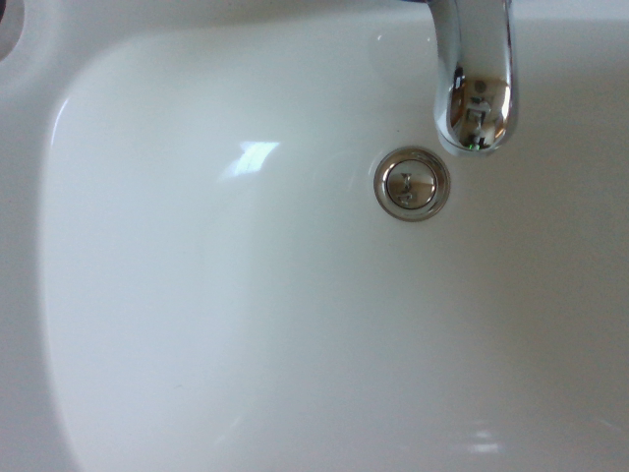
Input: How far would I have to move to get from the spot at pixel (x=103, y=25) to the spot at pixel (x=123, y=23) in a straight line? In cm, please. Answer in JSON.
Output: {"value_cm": 1.0}
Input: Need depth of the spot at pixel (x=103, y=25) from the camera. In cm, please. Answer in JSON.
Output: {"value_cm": 30.1}
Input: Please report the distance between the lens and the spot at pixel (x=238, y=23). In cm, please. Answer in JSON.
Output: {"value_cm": 30.1}
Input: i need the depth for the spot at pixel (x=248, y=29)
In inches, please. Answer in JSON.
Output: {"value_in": 11.8}
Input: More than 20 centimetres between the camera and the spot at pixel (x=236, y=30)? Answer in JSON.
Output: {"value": true}
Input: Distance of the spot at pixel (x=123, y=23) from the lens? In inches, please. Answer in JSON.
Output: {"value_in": 11.8}
